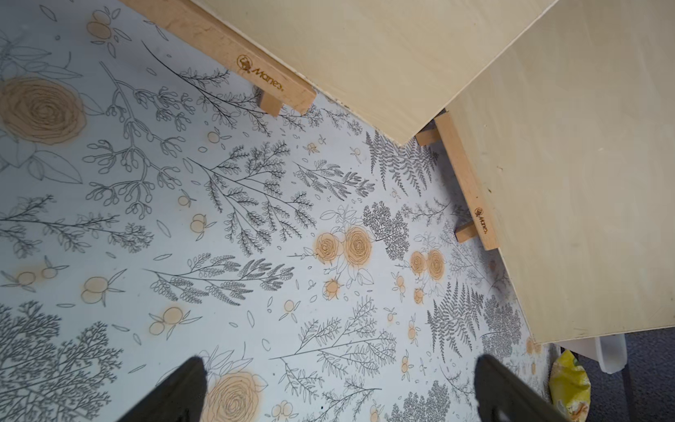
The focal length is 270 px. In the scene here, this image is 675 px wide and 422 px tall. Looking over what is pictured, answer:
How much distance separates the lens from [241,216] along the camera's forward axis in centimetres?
23.1

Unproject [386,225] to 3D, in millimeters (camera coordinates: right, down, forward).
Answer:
(61, 17, 340)

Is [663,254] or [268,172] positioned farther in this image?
[663,254]

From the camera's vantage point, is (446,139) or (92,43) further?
(446,139)

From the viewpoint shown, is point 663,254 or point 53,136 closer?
point 53,136

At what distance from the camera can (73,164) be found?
171 mm

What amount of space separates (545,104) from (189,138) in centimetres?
38.1

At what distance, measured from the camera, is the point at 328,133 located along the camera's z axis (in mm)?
303

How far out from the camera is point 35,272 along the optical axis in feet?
0.507

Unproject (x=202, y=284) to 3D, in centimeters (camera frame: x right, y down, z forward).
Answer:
(-10.0, 5.1, 20.6)

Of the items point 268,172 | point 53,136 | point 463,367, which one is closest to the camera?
point 53,136

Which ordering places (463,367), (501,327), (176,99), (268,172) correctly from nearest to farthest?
1. (176,99)
2. (268,172)
3. (463,367)
4. (501,327)

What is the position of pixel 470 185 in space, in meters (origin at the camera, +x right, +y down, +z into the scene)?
(0.180, -0.032, 0.373)

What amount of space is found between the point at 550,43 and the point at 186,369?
420mm

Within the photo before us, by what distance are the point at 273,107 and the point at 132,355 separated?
20.6cm

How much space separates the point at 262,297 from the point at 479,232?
0.992 feet

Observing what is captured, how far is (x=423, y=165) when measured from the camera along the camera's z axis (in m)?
0.409

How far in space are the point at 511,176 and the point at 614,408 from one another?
63.0cm

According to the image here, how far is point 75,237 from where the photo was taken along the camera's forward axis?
0.167 metres

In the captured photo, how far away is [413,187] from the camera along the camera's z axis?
0.385 metres

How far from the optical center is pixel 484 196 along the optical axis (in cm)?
38.3

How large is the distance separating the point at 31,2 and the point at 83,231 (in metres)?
0.136

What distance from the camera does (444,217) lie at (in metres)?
0.421
